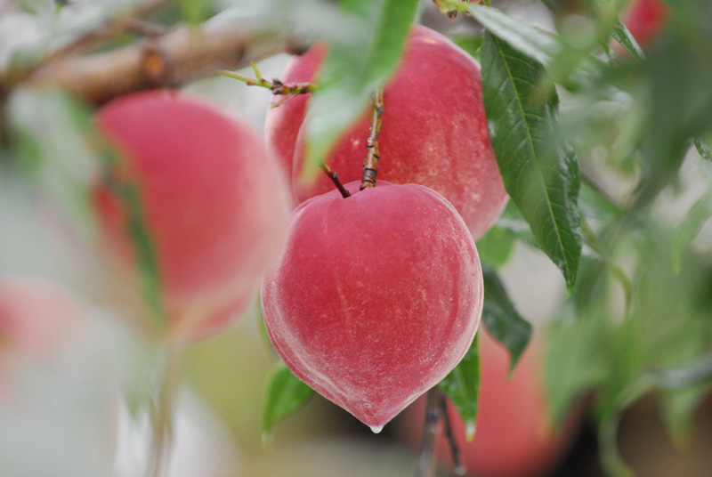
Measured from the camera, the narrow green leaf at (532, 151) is 0.377 metres away.
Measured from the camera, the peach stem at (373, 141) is 0.371 metres away.
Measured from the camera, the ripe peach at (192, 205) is 0.289 metres away.
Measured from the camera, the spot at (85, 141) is 0.258 metres away.
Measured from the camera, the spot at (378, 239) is 0.346 metres away.
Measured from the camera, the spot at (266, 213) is 0.307 metres away.
